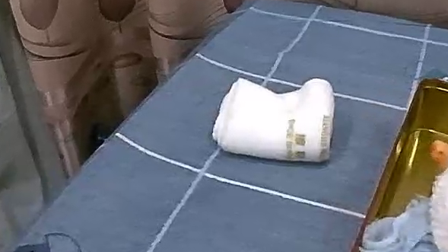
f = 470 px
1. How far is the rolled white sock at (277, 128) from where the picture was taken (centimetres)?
31.6 centimetres.
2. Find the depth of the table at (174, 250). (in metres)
0.279 metres.
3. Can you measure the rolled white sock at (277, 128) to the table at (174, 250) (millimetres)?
108 millimetres.
